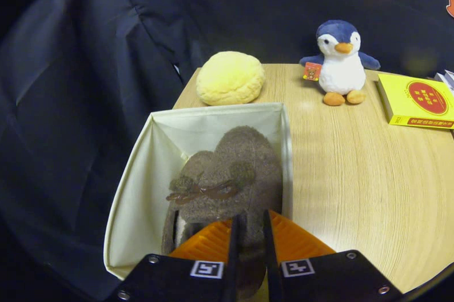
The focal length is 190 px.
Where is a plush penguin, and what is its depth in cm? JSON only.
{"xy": [342, 79], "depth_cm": 36.9}
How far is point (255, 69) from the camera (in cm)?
39.9
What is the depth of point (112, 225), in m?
0.155
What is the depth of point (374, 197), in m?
0.282
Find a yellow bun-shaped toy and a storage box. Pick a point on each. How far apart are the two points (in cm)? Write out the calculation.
Yellow bun-shaped toy: at (230, 79), depth ≈ 38.1 cm
Storage box: at (184, 131), depth ≈ 27.6 cm
Gap in the image plane ≈ 14.5 cm
Depth gap = 38.1 − 27.6 = 10.5 cm
Distance = √(gap in the image plane² + depth gap²) = √(14.5² + 10.5²) = 17.9 cm
